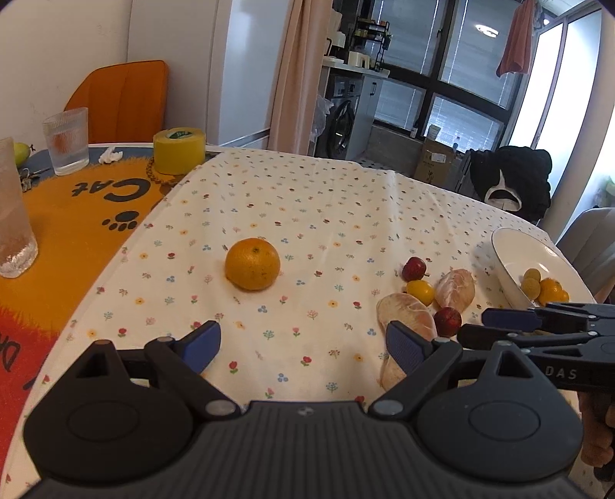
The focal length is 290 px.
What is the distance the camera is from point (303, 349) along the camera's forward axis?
0.194 m

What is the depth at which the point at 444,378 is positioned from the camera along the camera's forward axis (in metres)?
0.073

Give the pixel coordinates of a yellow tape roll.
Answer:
(178, 151)

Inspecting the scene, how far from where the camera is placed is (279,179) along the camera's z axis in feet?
1.276

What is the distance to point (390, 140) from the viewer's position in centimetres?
254.3

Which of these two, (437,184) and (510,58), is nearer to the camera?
(510,58)

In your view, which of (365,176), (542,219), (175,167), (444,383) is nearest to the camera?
(444,383)

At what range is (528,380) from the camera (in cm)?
5.6

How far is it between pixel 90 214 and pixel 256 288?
0.777 feet

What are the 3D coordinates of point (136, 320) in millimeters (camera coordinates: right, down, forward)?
(-124, 47, 180)

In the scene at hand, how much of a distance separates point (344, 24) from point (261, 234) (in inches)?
110.84

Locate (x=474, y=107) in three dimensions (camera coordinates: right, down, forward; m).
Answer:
(1.578, -1.393, 2.054)

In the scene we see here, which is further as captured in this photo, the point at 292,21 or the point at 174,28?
the point at 292,21

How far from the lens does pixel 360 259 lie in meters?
0.280

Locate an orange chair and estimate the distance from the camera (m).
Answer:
(123, 98), 0.722 m

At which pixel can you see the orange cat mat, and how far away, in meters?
[76,215], 0.265 meters

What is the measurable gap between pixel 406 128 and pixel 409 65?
2.189 ft

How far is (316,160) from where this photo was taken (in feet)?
1.551

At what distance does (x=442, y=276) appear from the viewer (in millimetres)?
285

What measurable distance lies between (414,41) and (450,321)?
2.907 metres

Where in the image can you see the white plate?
(507, 261)
